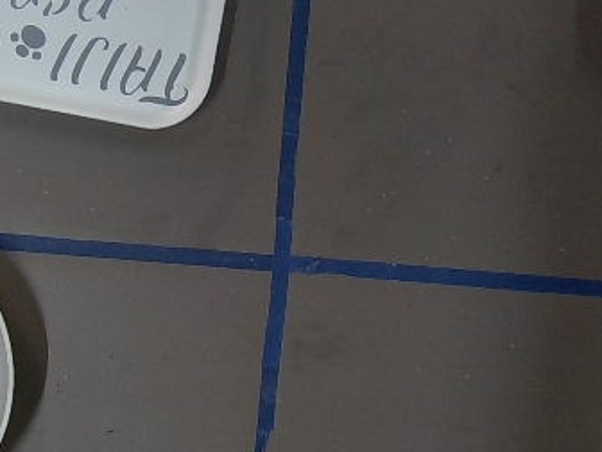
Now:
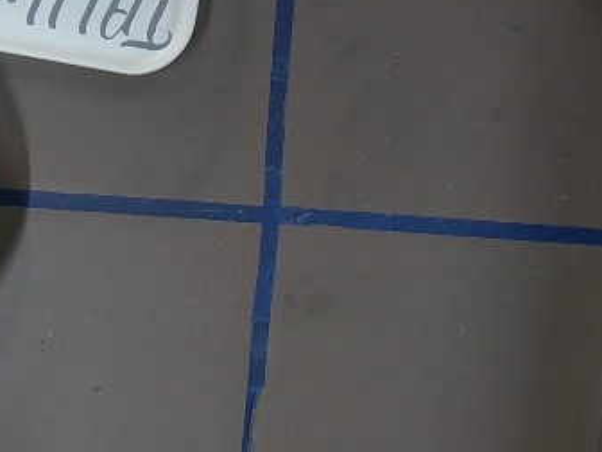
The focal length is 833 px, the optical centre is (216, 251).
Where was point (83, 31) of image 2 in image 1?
[104, 87]
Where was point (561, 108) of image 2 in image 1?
[560, 164]
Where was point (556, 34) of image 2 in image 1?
[554, 95]
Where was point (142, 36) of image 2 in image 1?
[160, 92]
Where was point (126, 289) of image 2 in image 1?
[140, 334]
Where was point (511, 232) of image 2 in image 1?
[513, 282]
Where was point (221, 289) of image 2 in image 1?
[232, 335]
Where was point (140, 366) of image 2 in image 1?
[153, 409]
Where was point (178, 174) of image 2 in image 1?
[192, 224]
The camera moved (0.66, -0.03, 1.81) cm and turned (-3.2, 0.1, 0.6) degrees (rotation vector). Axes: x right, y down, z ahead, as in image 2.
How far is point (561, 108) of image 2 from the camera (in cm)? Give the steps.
In image 1: (560, 164)
Lens distortion: small
Without the rotation = (560, 164) rotated by (3.2, -0.1, -0.6) degrees = (560, 113)
Disparity in y = 113 − 108 = 5 px, too small to triangulate
Depth by eye ≈ 47.2 cm
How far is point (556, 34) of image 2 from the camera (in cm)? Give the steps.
In image 1: (554, 95)
Lens distortion: small
Without the rotation = (554, 95) rotated by (3.2, -0.1, -0.6) degrees = (555, 43)
Disparity in y = 43 − 34 = 9 px, too small to triangulate
Depth by eye ≈ 46.7 cm
